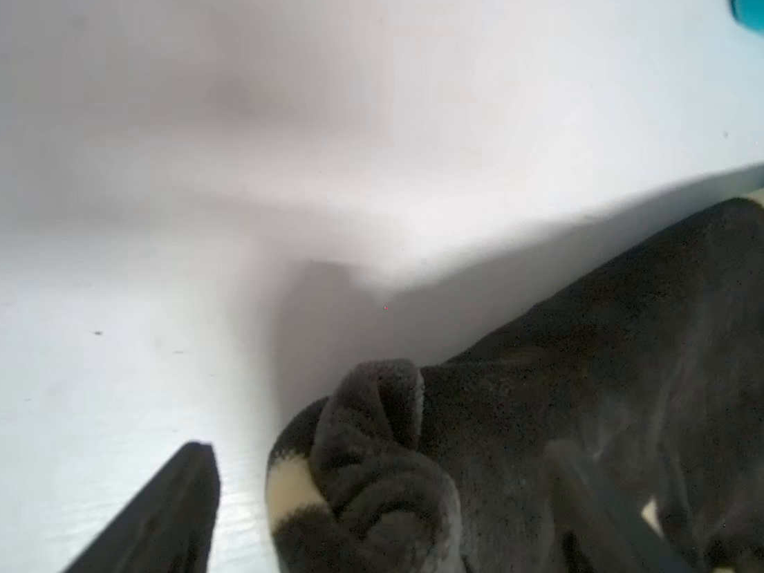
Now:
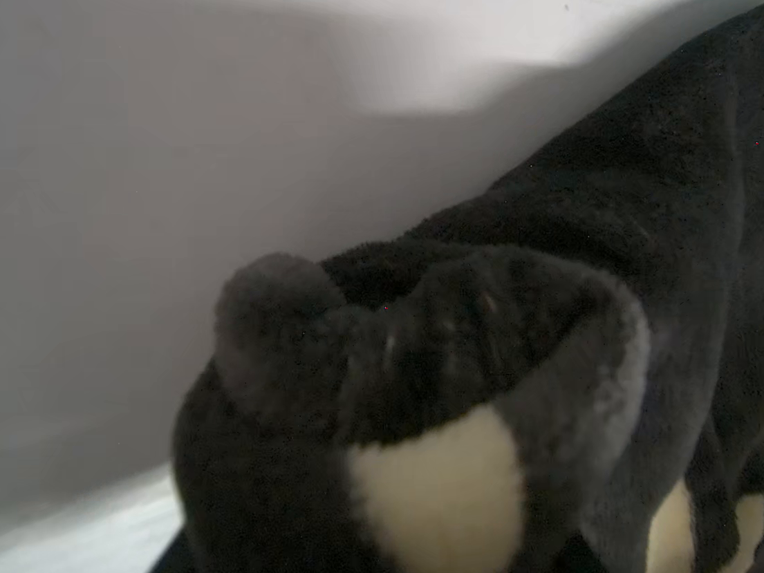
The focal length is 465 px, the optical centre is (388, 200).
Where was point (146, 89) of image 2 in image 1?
[348, 292]
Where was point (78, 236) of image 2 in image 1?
[307, 365]
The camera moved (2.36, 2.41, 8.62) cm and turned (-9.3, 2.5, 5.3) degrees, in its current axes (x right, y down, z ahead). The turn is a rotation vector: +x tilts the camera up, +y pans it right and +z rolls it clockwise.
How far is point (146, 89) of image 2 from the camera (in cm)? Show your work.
Same point in image 1: (348, 292)
Lens distortion: small
With the camera's turn undone = (348, 292) rotated by (9.3, -2.5, -5.3) degrees = (334, 220)
Parallax in x = 334 - 146 = 188 px
Pixels from centre = 334 - 388 = -54 px
Depth = (focal length * move right - pixels from centre * move ahead) / parallax = (465 * 2.36 - (-54) * 8.62) / 188 = (1097.4 - (-465.48)) / 188 = 1562.88 / 188 = 8.3 cm
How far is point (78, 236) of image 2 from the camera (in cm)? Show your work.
Same point in image 1: (307, 365)
Lens distortion: small, but non-square pixels can throw off triangulation
Depth by eye ≈ 8.3 cm
